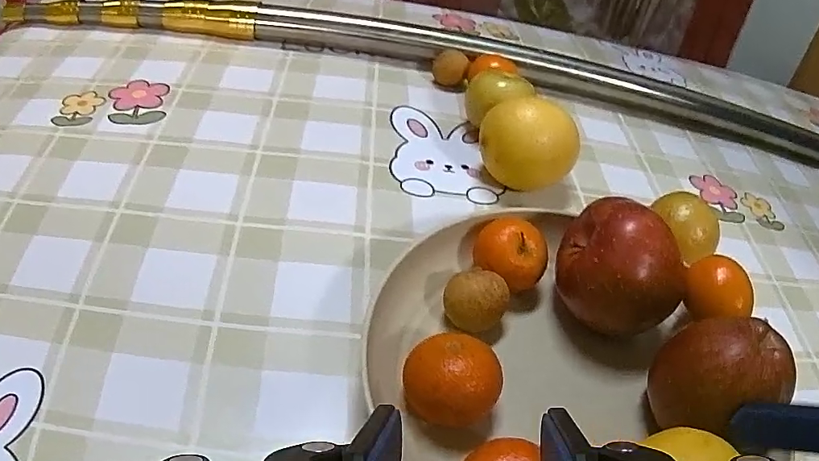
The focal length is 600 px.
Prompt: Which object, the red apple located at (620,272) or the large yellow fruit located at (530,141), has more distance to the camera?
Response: the large yellow fruit

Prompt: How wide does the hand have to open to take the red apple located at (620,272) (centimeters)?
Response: 6.2 centimeters

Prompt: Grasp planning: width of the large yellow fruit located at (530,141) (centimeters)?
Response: 5.8 centimeters

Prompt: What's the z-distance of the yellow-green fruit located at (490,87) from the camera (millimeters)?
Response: 368 millimeters

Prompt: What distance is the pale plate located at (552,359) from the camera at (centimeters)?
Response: 26.9 centimeters

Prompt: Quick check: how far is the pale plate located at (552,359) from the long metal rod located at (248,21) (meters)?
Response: 0.338 meters

